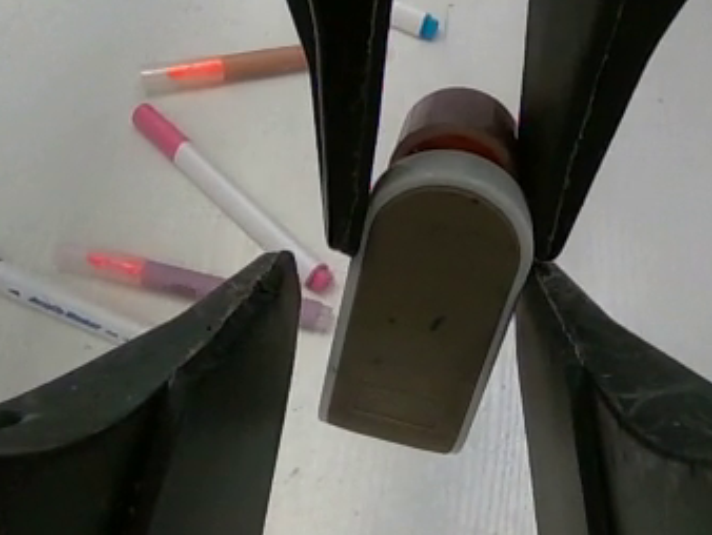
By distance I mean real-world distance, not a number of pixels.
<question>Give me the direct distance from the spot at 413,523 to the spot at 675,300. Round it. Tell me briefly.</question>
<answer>Around 15 centimetres.</answer>
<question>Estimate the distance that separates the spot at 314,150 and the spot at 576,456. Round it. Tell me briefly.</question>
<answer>~32 centimetres</answer>
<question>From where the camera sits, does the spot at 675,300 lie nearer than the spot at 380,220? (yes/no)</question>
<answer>no</answer>
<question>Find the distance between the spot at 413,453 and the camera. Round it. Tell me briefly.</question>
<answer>Around 34 centimetres.</answer>
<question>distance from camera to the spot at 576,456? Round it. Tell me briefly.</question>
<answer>Roughly 8 centimetres from the viewpoint.</answer>
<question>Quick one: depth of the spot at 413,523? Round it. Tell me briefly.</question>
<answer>It's roughly 33 centimetres from the lens.</answer>
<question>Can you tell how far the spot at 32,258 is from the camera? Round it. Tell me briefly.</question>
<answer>Roughly 37 centimetres from the viewpoint.</answer>
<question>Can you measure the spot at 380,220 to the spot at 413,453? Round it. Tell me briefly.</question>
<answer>approx 23 centimetres</answer>
